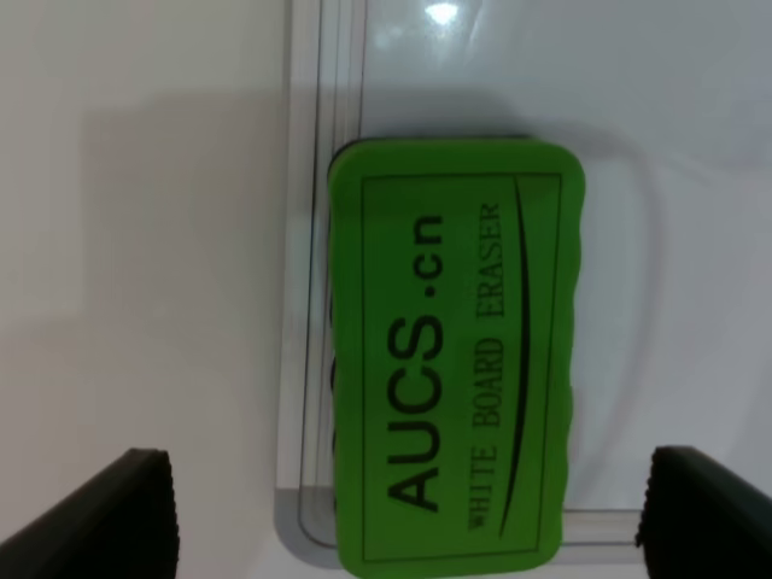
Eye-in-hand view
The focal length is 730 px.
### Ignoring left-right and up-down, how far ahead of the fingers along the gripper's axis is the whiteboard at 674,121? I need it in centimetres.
7.7 cm.

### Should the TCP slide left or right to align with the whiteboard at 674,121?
Right.

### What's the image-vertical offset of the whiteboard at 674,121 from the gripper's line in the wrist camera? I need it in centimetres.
Up by 4.5 cm.

